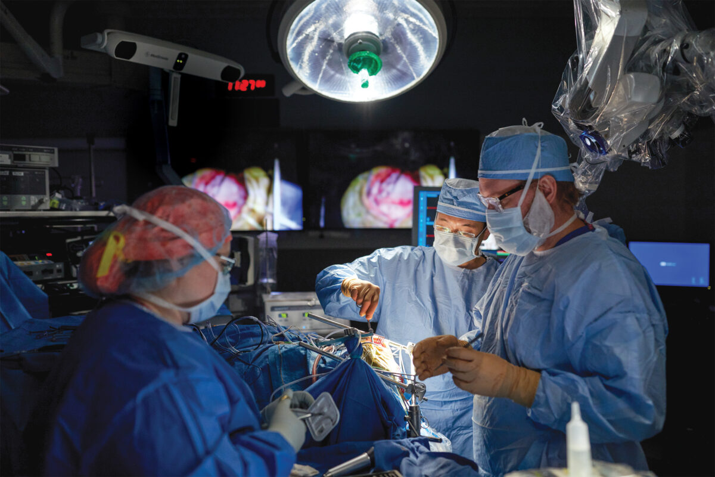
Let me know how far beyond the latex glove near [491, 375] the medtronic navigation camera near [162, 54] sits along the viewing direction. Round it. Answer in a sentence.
The medtronic navigation camera near [162, 54] is 0.8 m farther back.
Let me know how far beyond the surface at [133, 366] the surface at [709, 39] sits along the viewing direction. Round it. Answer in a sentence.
The surface at [709, 39] is 0.2 m farther back.
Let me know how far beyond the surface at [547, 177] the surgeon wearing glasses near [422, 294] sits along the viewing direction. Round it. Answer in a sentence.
The surgeon wearing glasses near [422, 294] is 0.7 m farther back.
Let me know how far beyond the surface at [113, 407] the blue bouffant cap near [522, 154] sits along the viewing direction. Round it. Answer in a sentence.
The blue bouffant cap near [522, 154] is 0.5 m farther back.
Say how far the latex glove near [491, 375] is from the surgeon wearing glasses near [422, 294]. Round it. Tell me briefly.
About 0.8 m.
